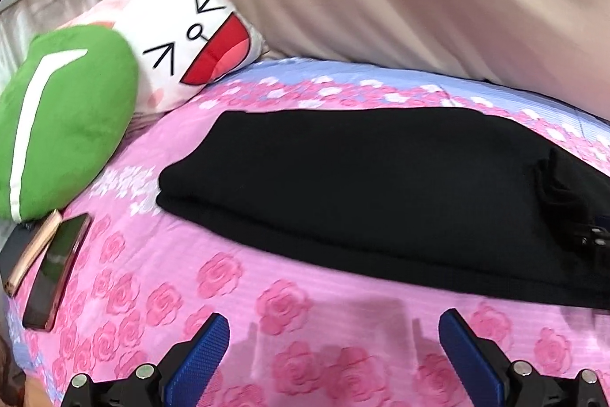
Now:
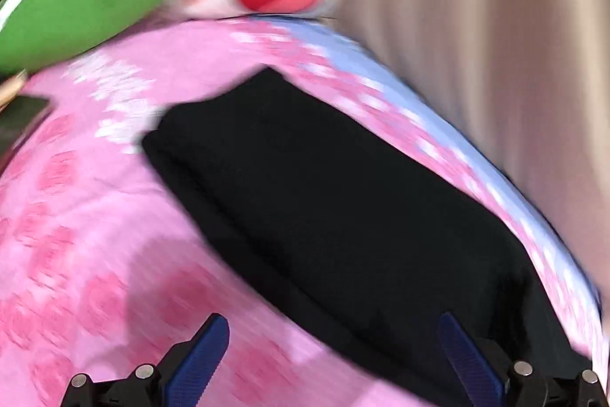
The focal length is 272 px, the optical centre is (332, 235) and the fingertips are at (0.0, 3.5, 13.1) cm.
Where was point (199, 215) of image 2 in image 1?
[214, 225]
